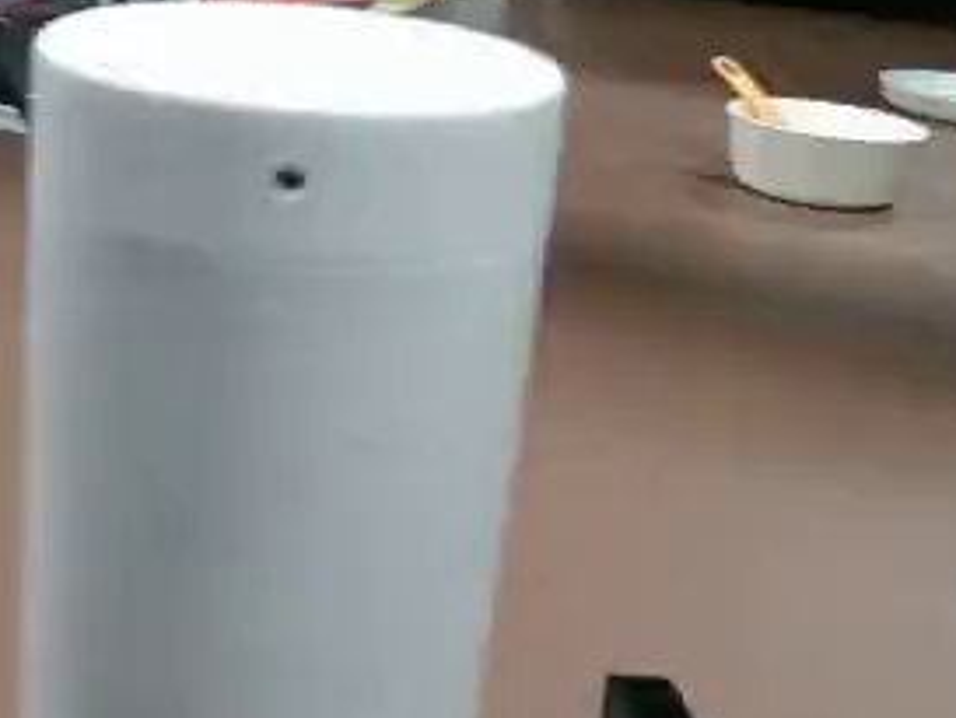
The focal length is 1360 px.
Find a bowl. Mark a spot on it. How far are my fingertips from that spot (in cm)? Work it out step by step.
Where the fingertips would meet: at (210, 691), depth ≈ 15.6 cm
Bowl: at (831, 152), depth ≈ 80.4 cm
Ahead = object depth − fingertip depth = 80.4 − 15.6 = 64.8 cm
Right of the fingertips ≈ 33.4 cm
Down from the fingertips ≈ -10.9 cm
Total distance = √(ahead² + right² + down²) = √(64.8² + 33.4² + (-10.9)²) = 73.7 cm
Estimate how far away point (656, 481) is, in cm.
45.2
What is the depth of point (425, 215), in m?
0.131
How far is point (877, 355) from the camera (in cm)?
58.6
